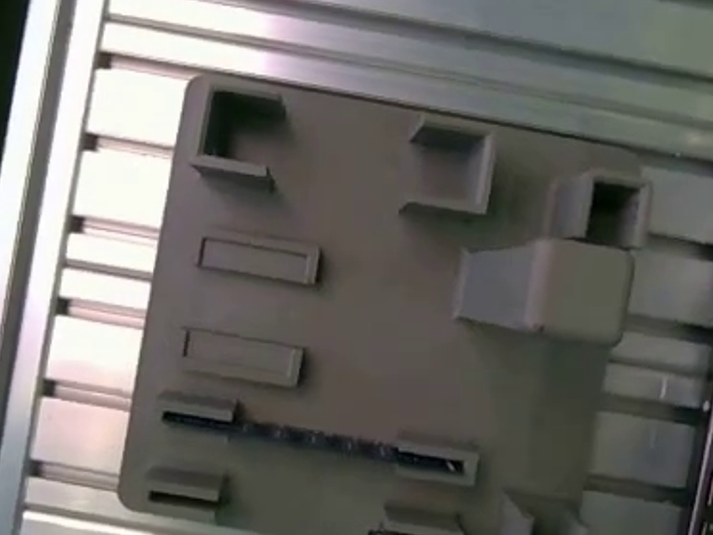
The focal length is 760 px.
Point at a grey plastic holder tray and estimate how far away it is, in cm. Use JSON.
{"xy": [390, 296], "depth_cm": 35.5}
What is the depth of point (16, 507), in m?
0.364
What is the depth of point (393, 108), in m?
0.354
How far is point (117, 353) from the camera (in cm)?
36.3
